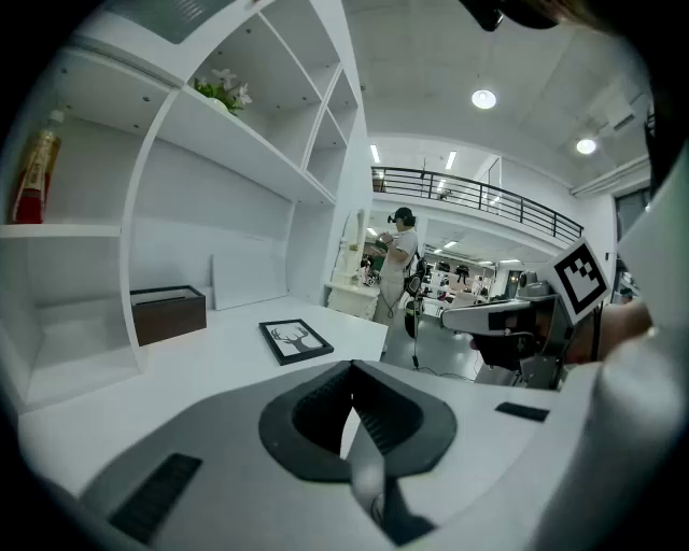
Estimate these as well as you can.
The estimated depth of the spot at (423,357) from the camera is 2.11 m.
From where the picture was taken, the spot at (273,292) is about 0.77 m away.
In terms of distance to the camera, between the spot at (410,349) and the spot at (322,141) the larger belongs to the spot at (410,349).
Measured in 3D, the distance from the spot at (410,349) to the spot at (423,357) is 0.25 m.
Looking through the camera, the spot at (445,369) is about 1.84 m away.
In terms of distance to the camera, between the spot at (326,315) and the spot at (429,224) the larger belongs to the spot at (429,224).
